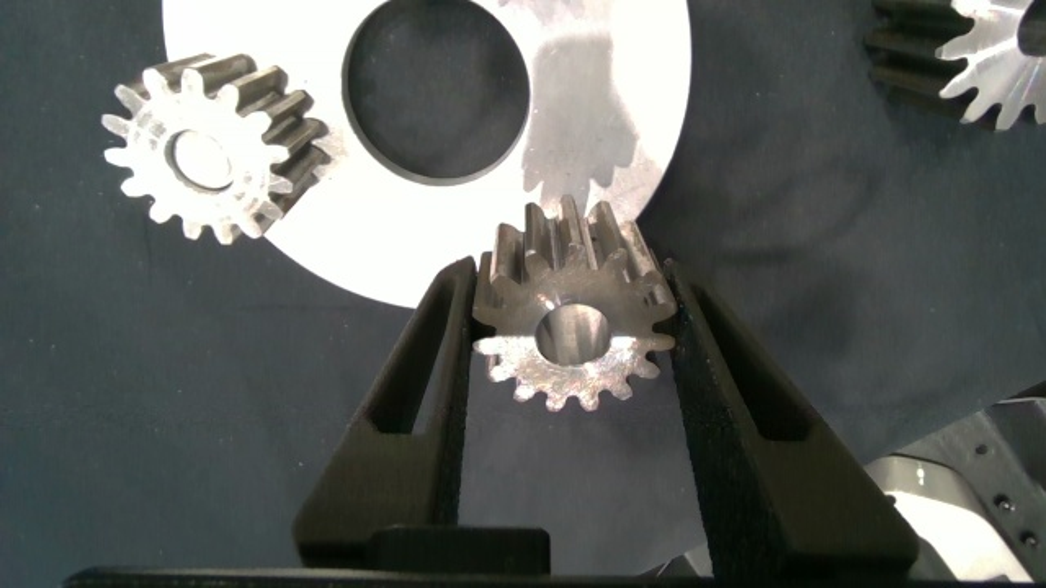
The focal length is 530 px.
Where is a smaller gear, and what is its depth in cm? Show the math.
Pixel: (572, 309)
Edge pixels: (474, 304), (674, 304)
Size in the image = 674 − 474 = 200 px
Actual size ≈ 3.9 cm
Depth = focal length × actual size / size in the image = 530 × 3.9 / 200 = 10.3 cm
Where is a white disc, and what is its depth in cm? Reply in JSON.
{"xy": [654, 98], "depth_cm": 14.9}
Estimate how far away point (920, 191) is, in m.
0.17
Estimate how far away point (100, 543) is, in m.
0.25
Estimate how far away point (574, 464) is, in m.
0.23
